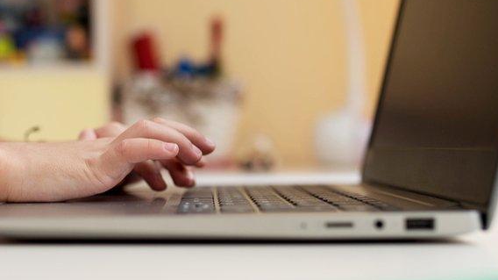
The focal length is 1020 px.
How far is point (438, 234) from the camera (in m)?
0.427
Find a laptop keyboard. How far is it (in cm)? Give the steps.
Position in the image: (274, 199)
Edge pixels: (180, 201), (394, 208)
Size in the image = √((394 − 180)² + (208 − 201)²) = 214 px
Physical size ≈ 10.1 cm
Depth = focal length × physical size ÷ size in the image = 1020 × 10.1 ÷ 214 = 48.1 cm
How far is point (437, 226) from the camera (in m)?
0.426
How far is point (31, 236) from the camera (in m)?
0.429
